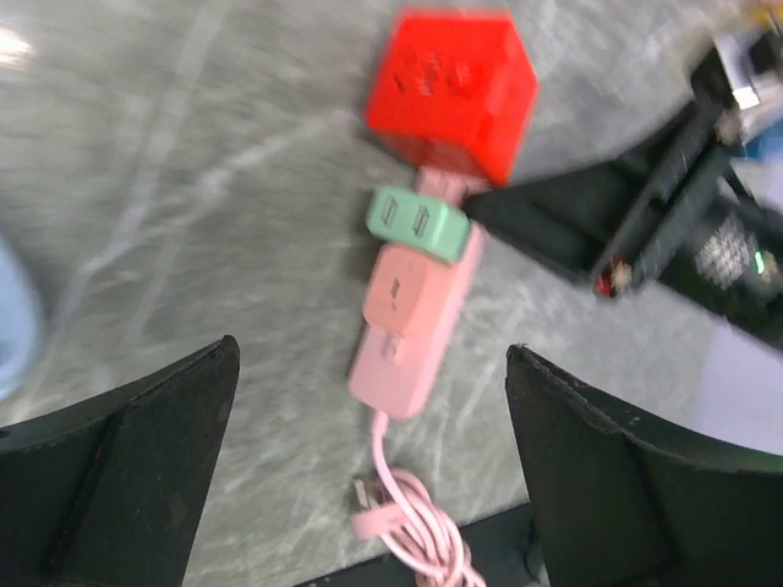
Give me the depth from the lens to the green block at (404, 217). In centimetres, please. Roughly 23.4 centimetres
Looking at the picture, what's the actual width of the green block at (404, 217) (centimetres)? Roughly 2.6 centimetres
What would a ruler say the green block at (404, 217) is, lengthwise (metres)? Roughly 0.051 metres
